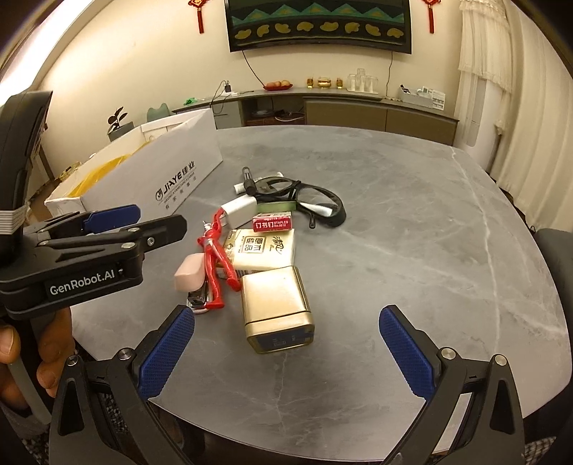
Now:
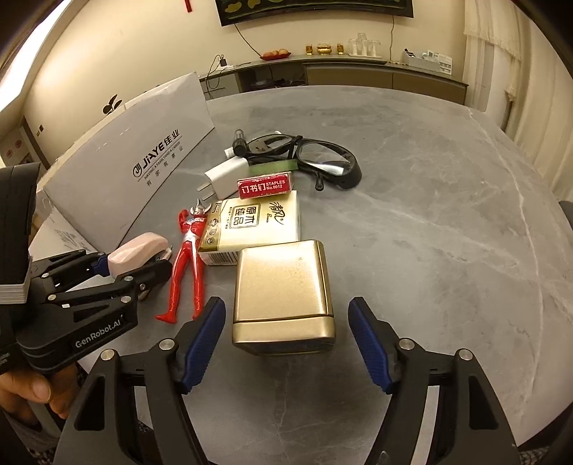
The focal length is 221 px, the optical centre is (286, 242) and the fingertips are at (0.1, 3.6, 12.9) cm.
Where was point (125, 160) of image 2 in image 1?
[148, 184]
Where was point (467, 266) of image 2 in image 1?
[425, 288]
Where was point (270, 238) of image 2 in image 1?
[271, 263]
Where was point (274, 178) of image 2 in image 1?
[280, 219]
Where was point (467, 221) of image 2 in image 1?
[430, 253]
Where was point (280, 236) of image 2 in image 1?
[279, 262]
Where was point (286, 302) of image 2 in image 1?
[279, 307]
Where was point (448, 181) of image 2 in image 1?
[418, 221]
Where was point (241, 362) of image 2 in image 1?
[248, 352]
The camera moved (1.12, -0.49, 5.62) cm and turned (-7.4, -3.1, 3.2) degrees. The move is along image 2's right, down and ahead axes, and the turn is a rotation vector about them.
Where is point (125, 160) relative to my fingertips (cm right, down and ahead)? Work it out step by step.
In image 1: (148, 184)
Lens distortion: too large to triangulate
Estimated depth: about 19.5 cm
Right of the camera: about -18.9 cm
Down from the camera: about -9.7 cm
From the fingertips = (right, down, depth) - fingertips = (-18.9, -9.7, 19.5) - (0.1, 3.6, 12.9) = (-19.0, -13.3, 6.6) cm
Between the fingers? no
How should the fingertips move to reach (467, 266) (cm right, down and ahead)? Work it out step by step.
In image 1: (425, 288)
Lens distortion: too large to triangulate
Estimated depth: about 13.3 cm
Right of the camera: about 14.7 cm
Down from the camera: about 1.9 cm
From the fingertips = (right, down, depth) - fingertips = (14.7, 1.9, 13.3) - (0.1, 3.6, 12.9) = (14.6, -1.7, 0.4) cm
Between the fingers? no
